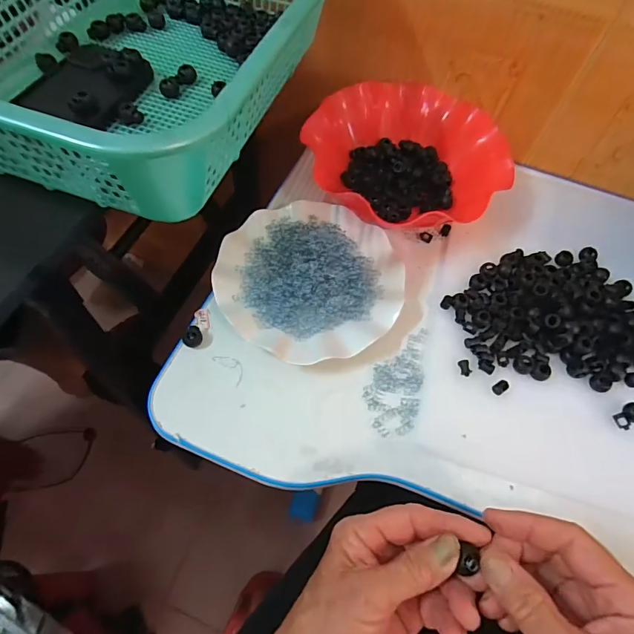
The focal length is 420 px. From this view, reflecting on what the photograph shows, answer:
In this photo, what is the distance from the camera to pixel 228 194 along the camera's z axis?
0.65m

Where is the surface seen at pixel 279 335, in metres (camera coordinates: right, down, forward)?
(-0.035, 0.017, 0.384)

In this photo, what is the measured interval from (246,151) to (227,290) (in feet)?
1.13

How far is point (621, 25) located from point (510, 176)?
0.551 feet

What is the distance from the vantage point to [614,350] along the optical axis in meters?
0.40

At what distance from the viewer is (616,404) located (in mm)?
378

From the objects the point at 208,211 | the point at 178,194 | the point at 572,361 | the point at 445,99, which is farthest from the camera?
the point at 208,211

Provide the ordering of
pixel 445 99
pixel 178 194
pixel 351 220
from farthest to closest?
1. pixel 445 99
2. pixel 351 220
3. pixel 178 194

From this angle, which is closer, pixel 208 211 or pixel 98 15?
pixel 98 15

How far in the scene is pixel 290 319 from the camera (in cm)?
39.4

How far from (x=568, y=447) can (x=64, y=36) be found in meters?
0.62

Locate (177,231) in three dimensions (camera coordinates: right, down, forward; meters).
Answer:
(-0.479, -0.293, 1.435)

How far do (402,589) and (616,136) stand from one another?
1.764 ft

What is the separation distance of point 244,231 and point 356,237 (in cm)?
11.9

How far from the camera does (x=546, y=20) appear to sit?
430mm

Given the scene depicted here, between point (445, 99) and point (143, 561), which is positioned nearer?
point (445, 99)

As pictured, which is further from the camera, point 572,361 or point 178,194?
point 572,361

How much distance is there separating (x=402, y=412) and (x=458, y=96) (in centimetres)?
39.7

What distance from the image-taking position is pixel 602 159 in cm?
51.4

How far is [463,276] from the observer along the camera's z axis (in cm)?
44.4

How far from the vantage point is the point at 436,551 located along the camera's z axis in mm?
245

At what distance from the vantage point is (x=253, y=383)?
14.71 inches

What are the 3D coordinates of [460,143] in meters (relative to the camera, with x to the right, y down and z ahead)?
(0.180, -0.217, 0.522)
